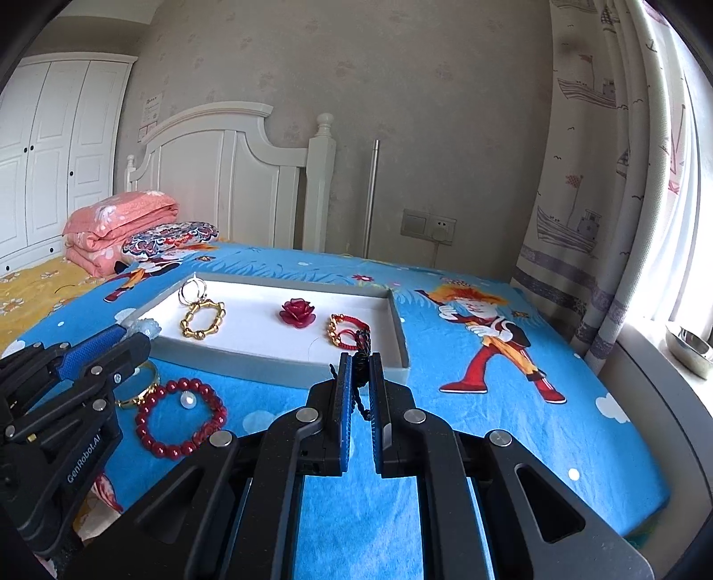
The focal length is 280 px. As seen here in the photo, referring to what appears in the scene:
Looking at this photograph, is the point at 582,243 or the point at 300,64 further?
the point at 300,64

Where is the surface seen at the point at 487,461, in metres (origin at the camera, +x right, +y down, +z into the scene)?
(0.036, 0.047, 0.060)

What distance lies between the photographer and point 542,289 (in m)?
0.513

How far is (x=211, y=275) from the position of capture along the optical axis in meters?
0.363

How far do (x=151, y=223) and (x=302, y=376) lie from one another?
1258 mm

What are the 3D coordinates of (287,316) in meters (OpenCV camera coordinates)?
(-0.083, 0.026, 0.316)

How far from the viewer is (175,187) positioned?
1.108 metres

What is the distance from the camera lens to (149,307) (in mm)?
258

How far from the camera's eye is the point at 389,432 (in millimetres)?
74

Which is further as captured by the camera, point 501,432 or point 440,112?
point 440,112

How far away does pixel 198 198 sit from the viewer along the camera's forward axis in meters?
1.077

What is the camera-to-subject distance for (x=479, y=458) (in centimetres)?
6.5

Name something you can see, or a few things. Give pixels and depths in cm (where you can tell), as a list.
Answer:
- blue cartoon bedspread [490,393]: 23.8 cm
- black braided cord [362,341]
- tray [276,357]
- gold bangle [141,388]
- metal dish [689,348]
- red bead bracelet [178,420]

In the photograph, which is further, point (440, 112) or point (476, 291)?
point (440, 112)

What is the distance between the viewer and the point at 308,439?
2.86 inches

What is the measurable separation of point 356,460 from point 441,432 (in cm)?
12.2

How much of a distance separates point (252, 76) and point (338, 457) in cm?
136.4

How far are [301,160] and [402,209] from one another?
1.299 ft
